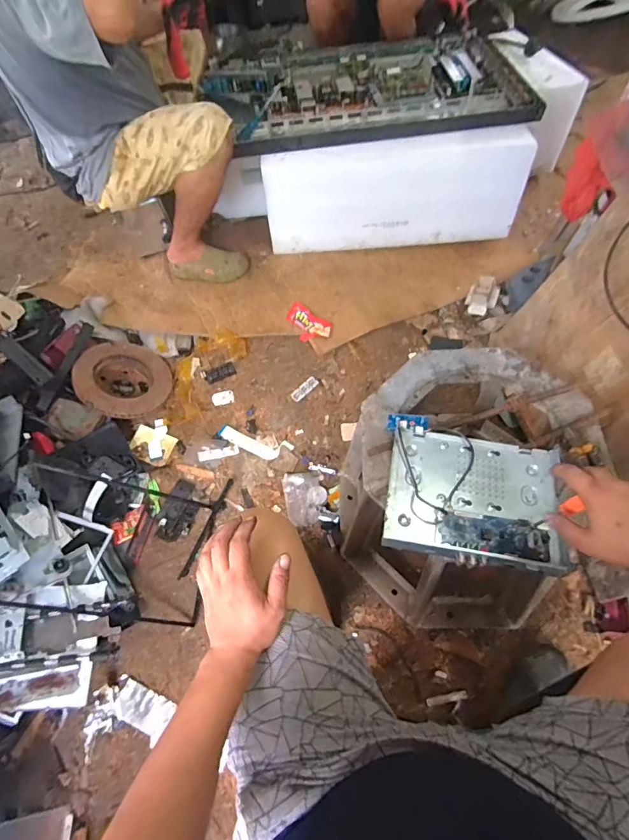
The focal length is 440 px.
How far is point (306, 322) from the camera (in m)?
1.28
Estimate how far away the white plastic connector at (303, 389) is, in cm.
123.2
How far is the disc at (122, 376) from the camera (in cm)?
119.0
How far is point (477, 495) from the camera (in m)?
0.65
